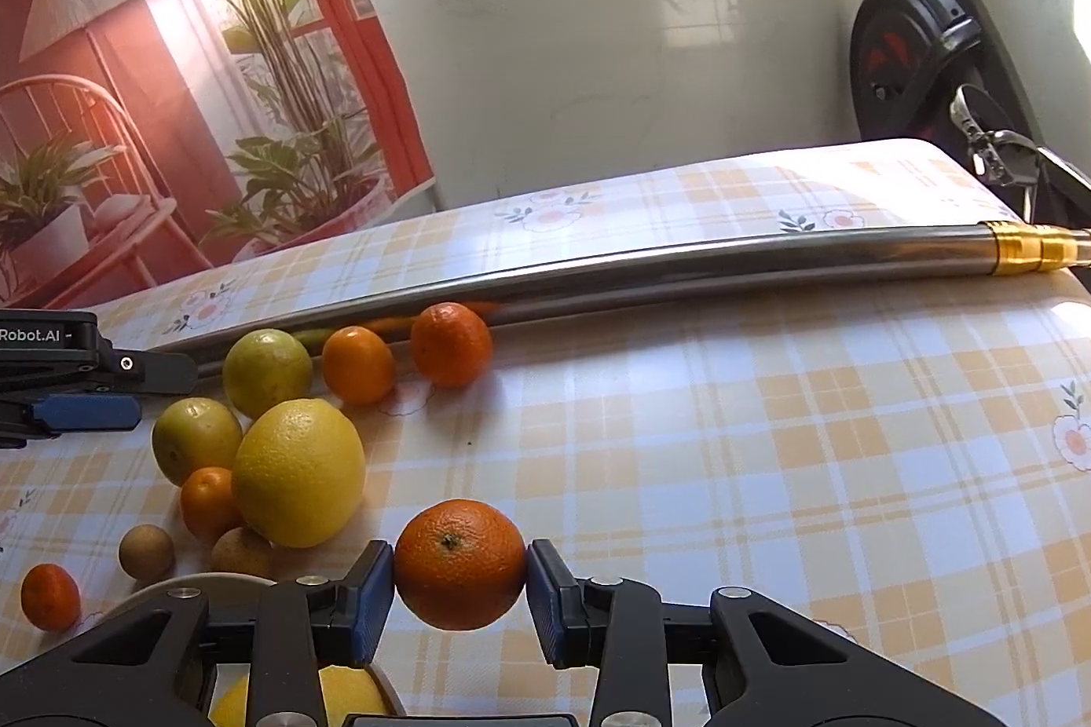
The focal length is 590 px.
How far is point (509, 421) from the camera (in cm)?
26.2
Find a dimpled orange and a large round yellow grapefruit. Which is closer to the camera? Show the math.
Dimpled orange: pixel (460, 564), depth ~ 12.4 cm
Large round yellow grapefruit: pixel (299, 472), depth ~ 21.6 cm
Compare the depths: 12.4 < 21.6
Closer to the camera: dimpled orange
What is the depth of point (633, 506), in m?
0.213
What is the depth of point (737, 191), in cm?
33.8
